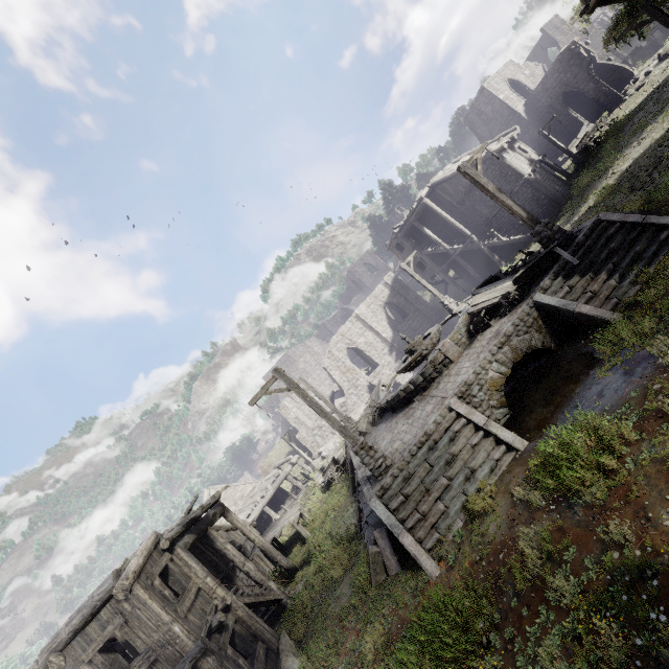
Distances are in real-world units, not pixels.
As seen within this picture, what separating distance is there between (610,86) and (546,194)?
1737 centimetres

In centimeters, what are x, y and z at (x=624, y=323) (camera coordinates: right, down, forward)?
(745, -28, 859)

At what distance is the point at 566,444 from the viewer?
266 inches

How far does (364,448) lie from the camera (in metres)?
10.5

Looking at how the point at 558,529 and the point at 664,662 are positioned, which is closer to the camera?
the point at 664,662

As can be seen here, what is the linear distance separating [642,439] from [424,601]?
5389 millimetres

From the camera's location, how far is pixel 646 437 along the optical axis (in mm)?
5684

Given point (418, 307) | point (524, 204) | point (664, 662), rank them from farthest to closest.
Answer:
point (418, 307)
point (524, 204)
point (664, 662)

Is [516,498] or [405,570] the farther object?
[405,570]

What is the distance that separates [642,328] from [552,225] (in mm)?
5588

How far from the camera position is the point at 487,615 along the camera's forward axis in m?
5.90

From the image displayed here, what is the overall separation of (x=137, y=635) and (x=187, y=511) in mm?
3757

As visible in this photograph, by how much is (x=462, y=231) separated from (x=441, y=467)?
2390 centimetres

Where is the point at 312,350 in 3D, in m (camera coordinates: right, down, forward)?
(-3.81, 2.75, 56.72)

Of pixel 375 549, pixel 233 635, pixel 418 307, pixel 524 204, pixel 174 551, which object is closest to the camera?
pixel 375 549

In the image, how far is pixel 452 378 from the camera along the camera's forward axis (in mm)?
11836

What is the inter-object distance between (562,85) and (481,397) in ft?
119

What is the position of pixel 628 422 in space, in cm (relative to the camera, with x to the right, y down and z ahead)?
(526, 158, 598)

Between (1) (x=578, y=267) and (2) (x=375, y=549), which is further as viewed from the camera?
(1) (x=578, y=267)

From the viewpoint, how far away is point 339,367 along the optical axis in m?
36.4

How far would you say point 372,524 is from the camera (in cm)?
1027

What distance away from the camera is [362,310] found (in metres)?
37.1

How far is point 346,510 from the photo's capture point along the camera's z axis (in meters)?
16.0
